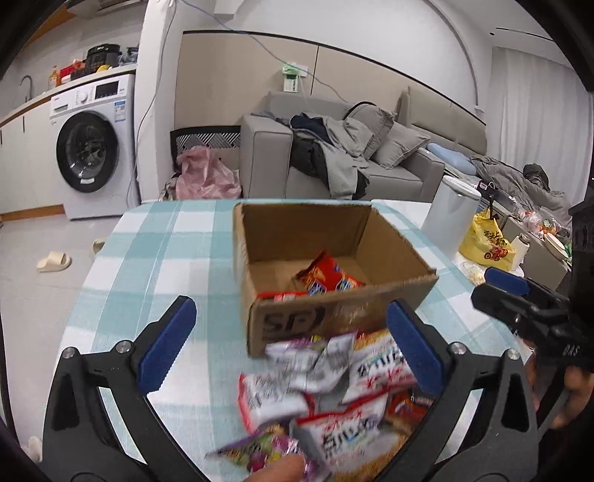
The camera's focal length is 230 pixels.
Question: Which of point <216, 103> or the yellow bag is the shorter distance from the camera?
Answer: The yellow bag is in front.

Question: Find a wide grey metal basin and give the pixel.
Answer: I don't see the wide grey metal basin anywhere in the frame.

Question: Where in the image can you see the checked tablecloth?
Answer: <167, 237>

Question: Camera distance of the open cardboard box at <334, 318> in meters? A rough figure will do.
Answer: The open cardboard box at <334, 318> sits about 0.2 m away.

